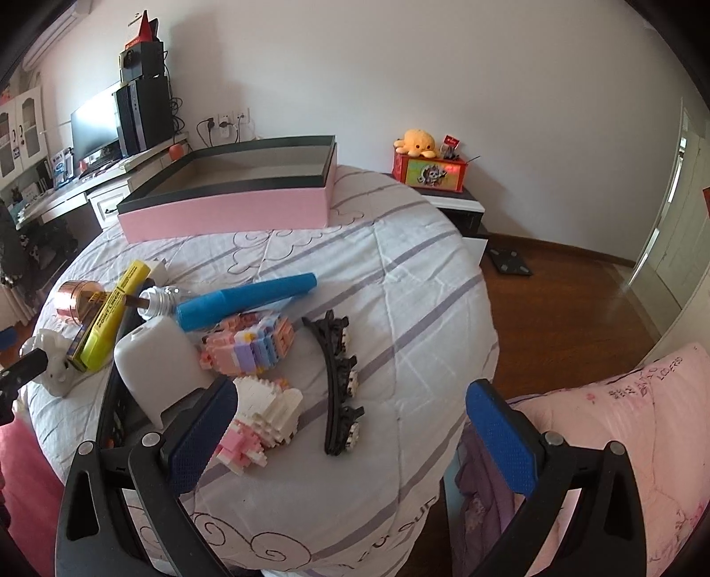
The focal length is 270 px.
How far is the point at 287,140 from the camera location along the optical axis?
41.2 cm

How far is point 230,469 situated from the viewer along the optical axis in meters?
0.107

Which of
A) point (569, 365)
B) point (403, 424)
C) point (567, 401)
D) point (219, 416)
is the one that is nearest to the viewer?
point (219, 416)

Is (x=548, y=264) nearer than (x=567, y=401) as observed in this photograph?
No

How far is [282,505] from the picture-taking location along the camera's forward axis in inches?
4.06

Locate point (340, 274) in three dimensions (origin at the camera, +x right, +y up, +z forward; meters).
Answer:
(-0.008, 0.024, 0.223)

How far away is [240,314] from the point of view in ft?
0.534

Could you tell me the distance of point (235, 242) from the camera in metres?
0.264

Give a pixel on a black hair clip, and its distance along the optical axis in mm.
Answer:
[339, 382], 147 mm

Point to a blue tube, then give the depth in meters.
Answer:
(248, 302), 0.165 meters

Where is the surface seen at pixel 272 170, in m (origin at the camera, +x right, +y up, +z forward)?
(-0.136, 0.235, 0.428)

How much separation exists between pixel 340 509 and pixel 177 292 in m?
0.163

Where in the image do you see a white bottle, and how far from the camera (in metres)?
(155, 369), 0.118 metres

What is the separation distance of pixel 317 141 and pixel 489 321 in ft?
1.325

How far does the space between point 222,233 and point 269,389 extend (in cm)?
22.5

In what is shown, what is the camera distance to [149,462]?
0.050 meters

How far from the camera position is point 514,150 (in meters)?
1.158

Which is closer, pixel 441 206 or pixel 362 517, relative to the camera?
pixel 362 517

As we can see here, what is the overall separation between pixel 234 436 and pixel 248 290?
0.302 ft

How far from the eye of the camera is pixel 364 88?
1.001m
